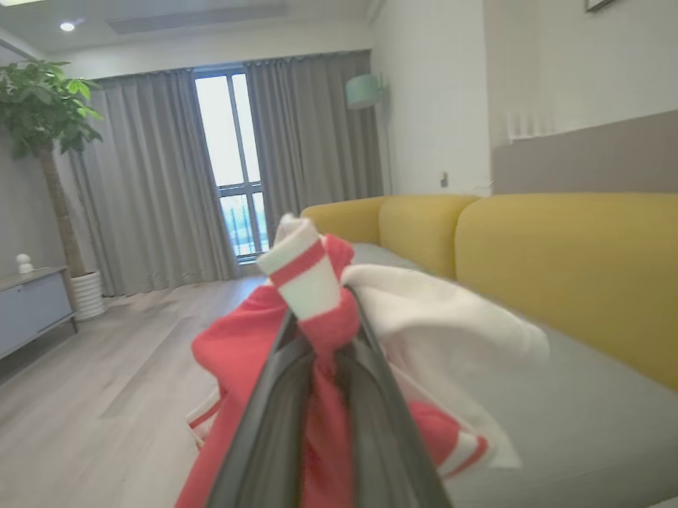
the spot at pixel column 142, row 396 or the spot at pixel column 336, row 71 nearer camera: spot at pixel column 142, row 396
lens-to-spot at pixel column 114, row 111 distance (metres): 3.17
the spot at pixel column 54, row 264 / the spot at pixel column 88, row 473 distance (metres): 2.33
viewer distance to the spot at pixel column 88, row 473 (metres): 1.03
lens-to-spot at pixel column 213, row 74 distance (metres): 3.34
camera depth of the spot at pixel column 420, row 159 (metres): 2.60
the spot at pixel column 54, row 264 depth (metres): 2.68
